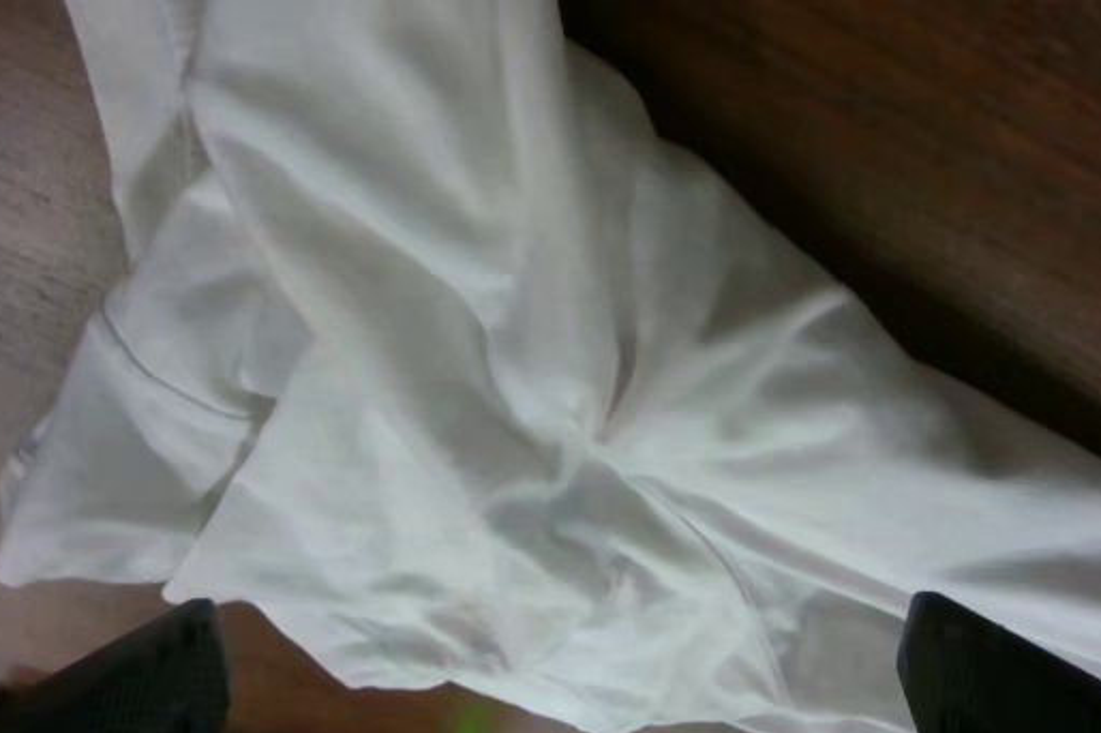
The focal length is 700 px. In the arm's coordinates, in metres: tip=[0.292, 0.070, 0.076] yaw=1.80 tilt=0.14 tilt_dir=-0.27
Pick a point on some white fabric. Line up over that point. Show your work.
White fabric: pixel (485, 414)
Going straight down, the gripper lands at: (589, 378)
Gap right in the picture ≈ -0.024 m
Gap up in the picture ≈ -0.014 m
Picture right, in the arm's axes = (cos(yaw), sin(yaw)) = (cos(1.80), sin(1.80)) = (-0.227, 0.974)
Picture up, in the arm's axes = (-sin(yaw), cos(yaw)) = (-0.974, -0.227)
Move = gap right × picture right + gap up × picture up = -0.024 × (-0.227, 0.974) + (-0.014) × (-0.974, -0.227) = (0.019, -0.020) m
Target = tip + move = (0.292, 0.070) + (0.019, -0.020) = (0.311, 0.050) m
Length of the move = √(0.019² + (-0.020)²) = 0.028 m
Lined up before moving (within 0.02 m)? 0.028 ≥ 0.02, so no
